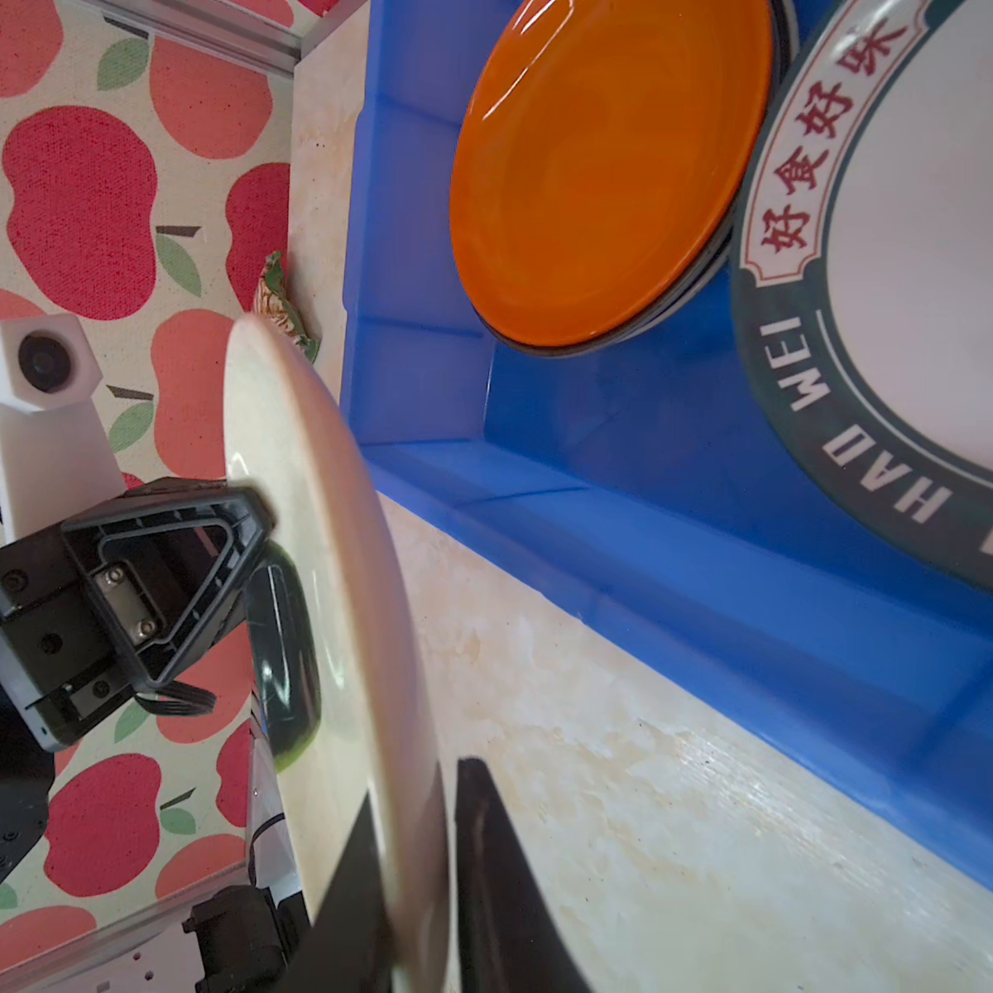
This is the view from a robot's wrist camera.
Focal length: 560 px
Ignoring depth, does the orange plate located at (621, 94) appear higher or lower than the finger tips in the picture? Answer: In the picture, the orange plate located at (621, 94) appears higher than the finger tips.
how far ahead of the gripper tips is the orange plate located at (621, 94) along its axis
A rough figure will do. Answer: 0.21 m along the approach axis.
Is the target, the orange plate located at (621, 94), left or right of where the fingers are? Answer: The orange plate located at (621, 94)? right.
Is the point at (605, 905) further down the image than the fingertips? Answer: Yes.
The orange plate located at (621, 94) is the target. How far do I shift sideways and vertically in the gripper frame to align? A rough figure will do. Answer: Go 0.08 m right and 0.12 m up.
